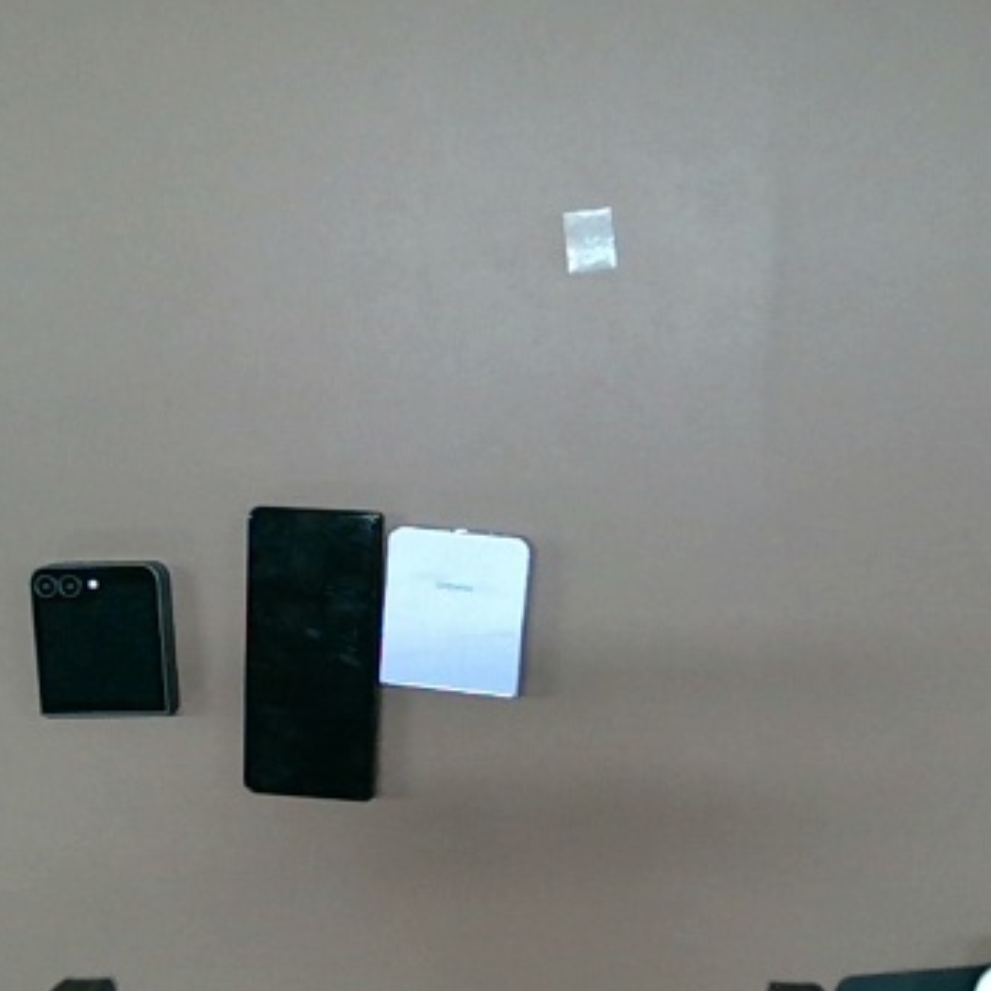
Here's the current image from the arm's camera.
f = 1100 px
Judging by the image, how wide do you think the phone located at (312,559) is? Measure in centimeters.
about 7.0 centimeters
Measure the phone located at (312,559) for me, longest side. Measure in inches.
about 6.1 inches
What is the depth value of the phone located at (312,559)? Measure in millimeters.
about 578 millimeters
